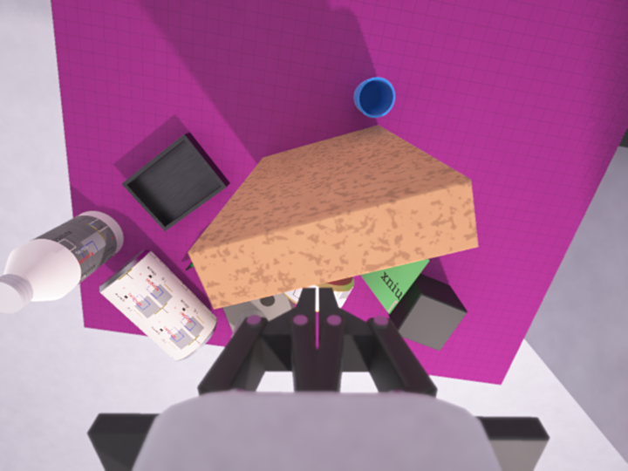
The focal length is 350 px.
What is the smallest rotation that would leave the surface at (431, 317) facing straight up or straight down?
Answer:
roughly 0 degrees
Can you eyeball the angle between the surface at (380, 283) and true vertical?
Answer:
roughly 24 degrees
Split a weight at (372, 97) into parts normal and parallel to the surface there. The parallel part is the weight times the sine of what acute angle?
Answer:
roughly 0 degrees
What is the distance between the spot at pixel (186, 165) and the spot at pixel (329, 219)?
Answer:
roughly 28 centimetres
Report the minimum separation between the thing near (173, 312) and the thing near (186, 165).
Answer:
roughly 3 centimetres
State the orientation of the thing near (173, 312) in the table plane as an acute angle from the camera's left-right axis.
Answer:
roughly 54 degrees
